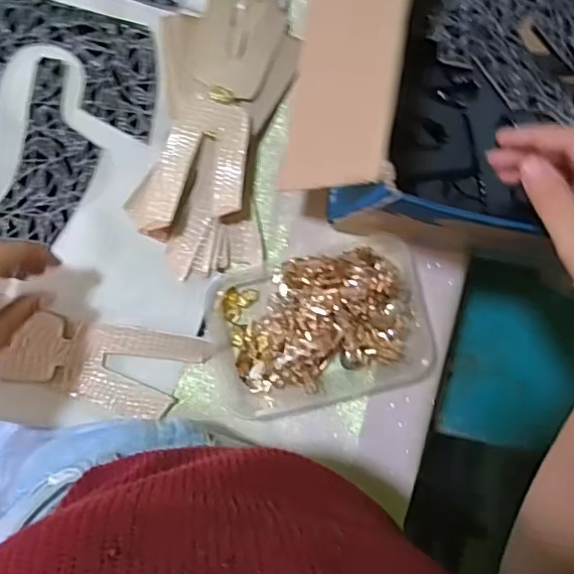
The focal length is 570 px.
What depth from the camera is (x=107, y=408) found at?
489 mm

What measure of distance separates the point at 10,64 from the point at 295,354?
13.42 inches

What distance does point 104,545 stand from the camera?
0.699ft

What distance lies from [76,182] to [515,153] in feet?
1.154

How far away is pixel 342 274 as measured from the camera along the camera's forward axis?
0.472 meters

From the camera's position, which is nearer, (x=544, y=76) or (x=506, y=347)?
(x=544, y=76)

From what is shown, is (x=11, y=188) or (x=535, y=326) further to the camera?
(x=535, y=326)

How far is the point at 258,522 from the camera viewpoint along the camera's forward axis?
0.241 metres

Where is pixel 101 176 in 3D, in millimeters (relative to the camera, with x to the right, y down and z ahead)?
(-161, -97, 480)

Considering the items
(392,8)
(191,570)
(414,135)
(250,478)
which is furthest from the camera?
(414,135)

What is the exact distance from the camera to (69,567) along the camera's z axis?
0.203 meters

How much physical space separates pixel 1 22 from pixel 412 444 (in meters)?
0.504

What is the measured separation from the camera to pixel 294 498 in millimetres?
270

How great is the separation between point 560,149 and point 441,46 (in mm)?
193

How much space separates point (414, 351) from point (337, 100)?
0.234 metres

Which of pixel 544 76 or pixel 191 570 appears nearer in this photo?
pixel 191 570

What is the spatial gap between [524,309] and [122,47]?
1.577 feet

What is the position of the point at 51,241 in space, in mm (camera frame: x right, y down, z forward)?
(-201, -40, 478)

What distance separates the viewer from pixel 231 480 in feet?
0.909

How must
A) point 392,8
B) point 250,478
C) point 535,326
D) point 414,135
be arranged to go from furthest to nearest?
point 535,326 → point 414,135 → point 392,8 → point 250,478

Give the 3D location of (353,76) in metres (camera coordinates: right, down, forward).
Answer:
(0.043, -0.135, 0.352)

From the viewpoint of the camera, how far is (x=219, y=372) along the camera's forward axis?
49.8cm

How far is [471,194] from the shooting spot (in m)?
0.481
